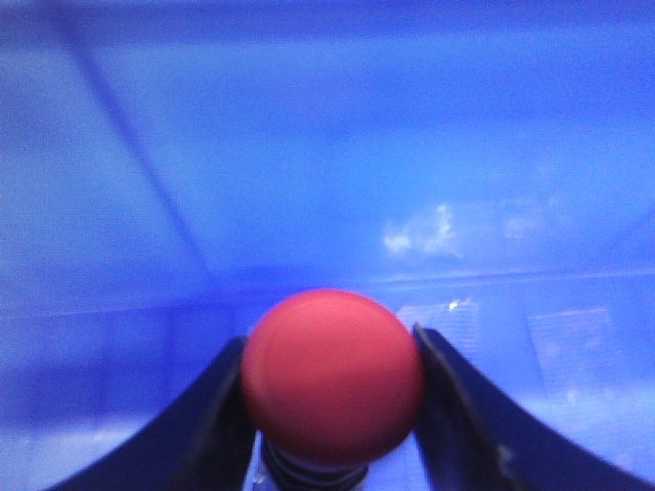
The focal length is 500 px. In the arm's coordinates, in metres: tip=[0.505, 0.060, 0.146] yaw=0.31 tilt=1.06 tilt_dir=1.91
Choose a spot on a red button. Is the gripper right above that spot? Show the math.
Red button: at (333, 368)
Spot straight below the gripper: (334, 371)
Error right in the picture ≈ 0.001 m
Error up in the picture ≈ -0.010 m
Picture right, in the arm's axes = (cos(yaw), sin(yaw)) = (cos(0.31), sin(0.31)) = (0.952, 0.305)
Picture up, in the arm's axes = (-sin(yaw), cos(yaw)) = (-0.305, 0.952)
Move = error right × picture right + error up × picture up = 0.001 × (0.952, 0.305) + (-0.010) × (-0.305, 0.952) = (0.004, -0.009) m
New position = tip + move = (0.505, 0.060) + (0.004, -0.009) = (0.509, 0.051) m
Distance to move = √(0.004² + (-0.009)²) = 0.010 m
Lined up (within 0.02 m)? 0.010 < 0.02, so yes
